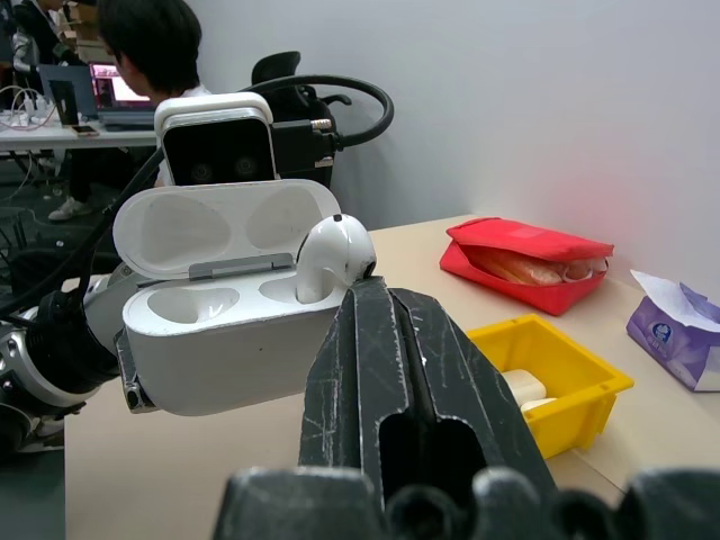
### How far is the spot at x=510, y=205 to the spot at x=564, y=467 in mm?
584 mm

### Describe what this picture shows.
A black gripper is at a white earbud in an open charging case held by another robot arm, above a table with a yellow bin, a red pouch and a purple box, while someone is near a laptop in the background.

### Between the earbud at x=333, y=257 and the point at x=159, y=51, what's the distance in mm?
1027 mm

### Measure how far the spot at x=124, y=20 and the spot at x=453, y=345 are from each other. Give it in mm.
1091 mm

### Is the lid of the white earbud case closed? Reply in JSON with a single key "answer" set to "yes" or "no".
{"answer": "no"}

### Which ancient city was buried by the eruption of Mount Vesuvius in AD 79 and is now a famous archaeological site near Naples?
The city was Pompeii.

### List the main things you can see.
I see a black gripper, an open white earbud case, an earbud, a yellow bin, a red pouch, a purple box, a table, a laptop, a black chair and a person.

